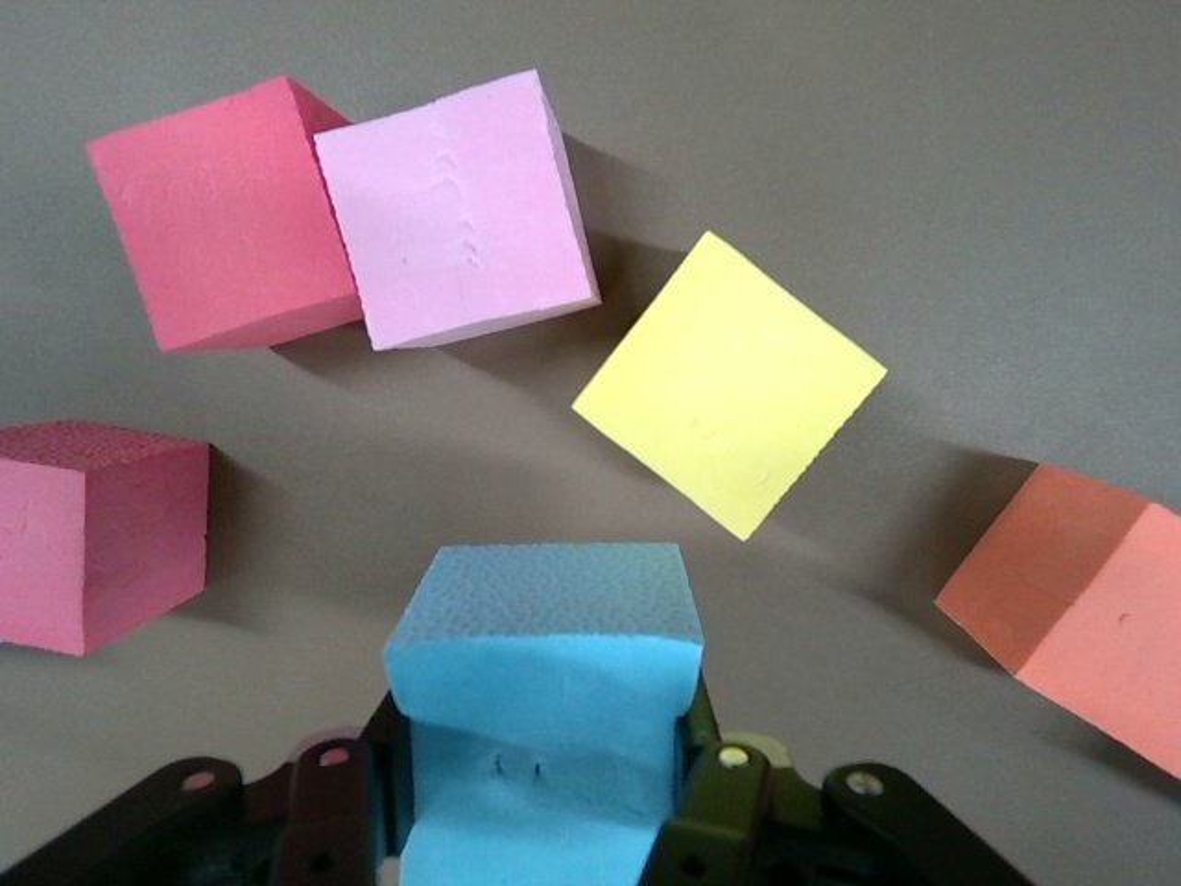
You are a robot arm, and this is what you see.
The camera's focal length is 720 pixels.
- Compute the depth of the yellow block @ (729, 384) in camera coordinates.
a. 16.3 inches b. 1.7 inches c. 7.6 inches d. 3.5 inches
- c.
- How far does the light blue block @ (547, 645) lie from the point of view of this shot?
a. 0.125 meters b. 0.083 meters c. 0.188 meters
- a.
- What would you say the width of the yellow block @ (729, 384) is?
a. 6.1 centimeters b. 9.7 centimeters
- a.
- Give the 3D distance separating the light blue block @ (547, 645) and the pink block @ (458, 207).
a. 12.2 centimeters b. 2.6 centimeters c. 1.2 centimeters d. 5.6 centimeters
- a.
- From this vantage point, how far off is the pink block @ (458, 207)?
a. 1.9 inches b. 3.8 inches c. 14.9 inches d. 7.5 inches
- d.
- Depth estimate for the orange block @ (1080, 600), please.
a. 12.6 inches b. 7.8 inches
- b.
